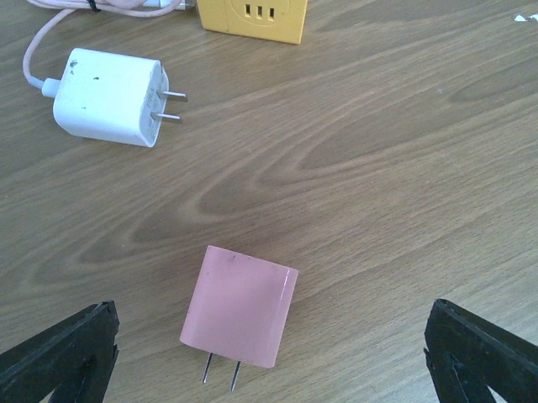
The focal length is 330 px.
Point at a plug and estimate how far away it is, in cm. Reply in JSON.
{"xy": [111, 96], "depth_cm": 15.5}
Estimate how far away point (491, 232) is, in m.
0.173
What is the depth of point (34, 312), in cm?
15.9
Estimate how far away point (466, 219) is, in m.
0.174
